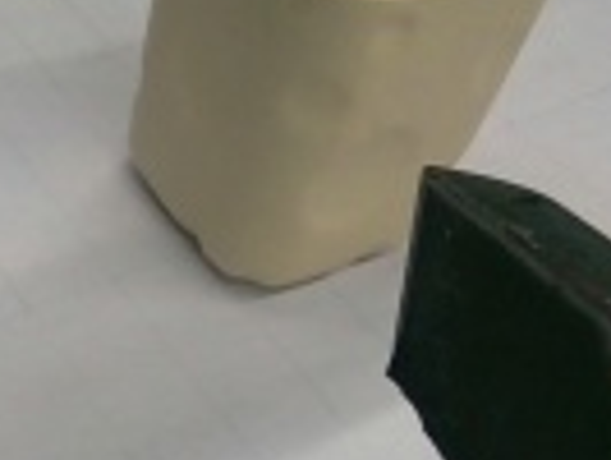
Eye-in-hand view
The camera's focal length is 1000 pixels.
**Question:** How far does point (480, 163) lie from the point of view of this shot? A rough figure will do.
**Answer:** 39 cm

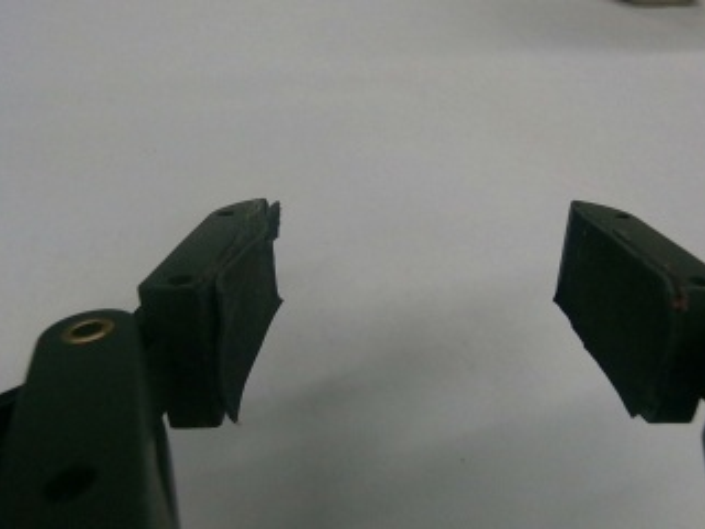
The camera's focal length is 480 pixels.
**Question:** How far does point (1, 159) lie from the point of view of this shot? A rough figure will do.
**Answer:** 16 cm

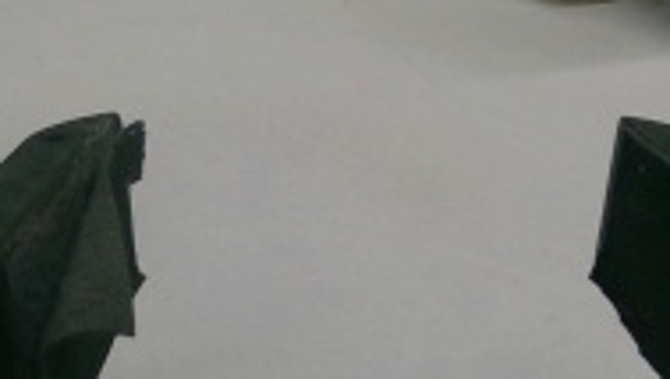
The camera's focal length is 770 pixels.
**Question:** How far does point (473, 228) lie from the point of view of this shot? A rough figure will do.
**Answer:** 22 cm

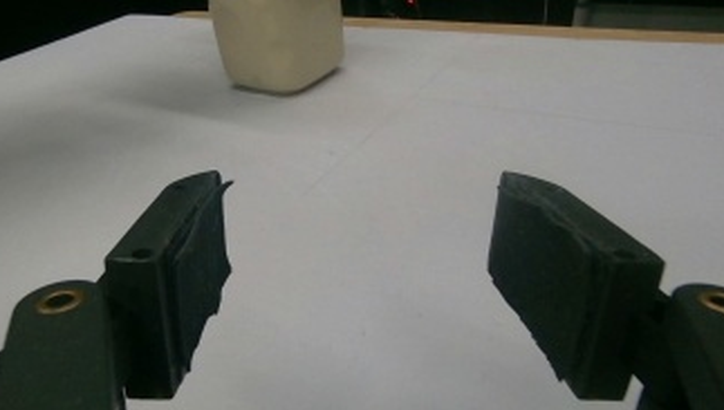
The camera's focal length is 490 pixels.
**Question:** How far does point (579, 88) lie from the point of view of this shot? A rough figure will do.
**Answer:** 33 cm

